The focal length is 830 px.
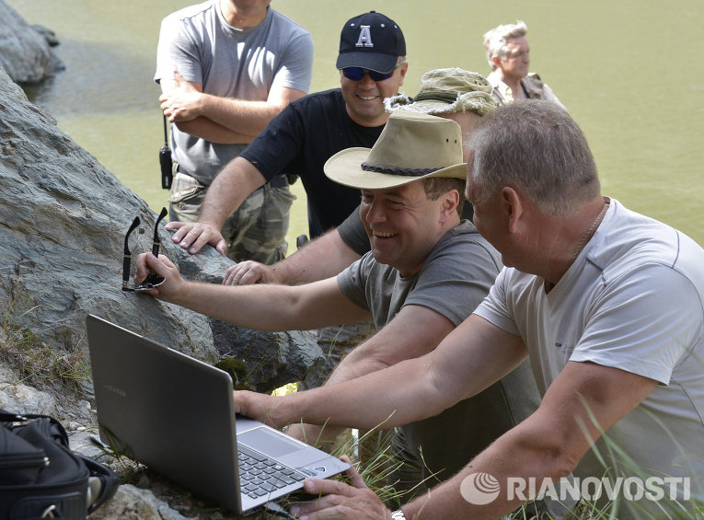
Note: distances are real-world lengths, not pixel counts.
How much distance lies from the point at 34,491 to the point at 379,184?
57.0 inches

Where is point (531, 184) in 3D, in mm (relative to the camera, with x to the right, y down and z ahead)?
(367, -154, 1690)

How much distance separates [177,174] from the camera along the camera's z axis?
431 centimetres

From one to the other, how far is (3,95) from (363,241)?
4.66 feet

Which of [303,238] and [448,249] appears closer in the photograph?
[448,249]

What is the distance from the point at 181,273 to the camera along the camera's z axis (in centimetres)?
307

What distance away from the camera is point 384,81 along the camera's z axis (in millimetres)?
3605

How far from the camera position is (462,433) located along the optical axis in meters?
2.32

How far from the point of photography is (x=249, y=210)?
4191 millimetres

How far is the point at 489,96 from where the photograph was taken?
9.81 ft

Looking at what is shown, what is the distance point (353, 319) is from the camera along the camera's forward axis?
2818 mm

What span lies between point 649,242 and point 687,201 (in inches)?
281

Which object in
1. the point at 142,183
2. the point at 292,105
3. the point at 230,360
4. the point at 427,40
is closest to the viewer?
the point at 230,360

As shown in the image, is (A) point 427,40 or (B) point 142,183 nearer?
(B) point 142,183

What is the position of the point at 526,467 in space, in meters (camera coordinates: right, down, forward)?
(0.34, 0.40, 1.62)

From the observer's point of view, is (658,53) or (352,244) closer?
(352,244)

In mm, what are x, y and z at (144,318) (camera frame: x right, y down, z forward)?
(-664, 189, 2650)

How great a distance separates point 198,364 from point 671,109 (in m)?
10.3

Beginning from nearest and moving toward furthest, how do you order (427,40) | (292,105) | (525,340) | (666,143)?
(525,340) < (292,105) < (666,143) < (427,40)

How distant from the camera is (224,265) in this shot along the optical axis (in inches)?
125

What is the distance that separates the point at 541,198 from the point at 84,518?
1.05 meters

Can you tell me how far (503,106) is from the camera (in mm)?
1812

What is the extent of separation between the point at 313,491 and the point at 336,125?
2341mm
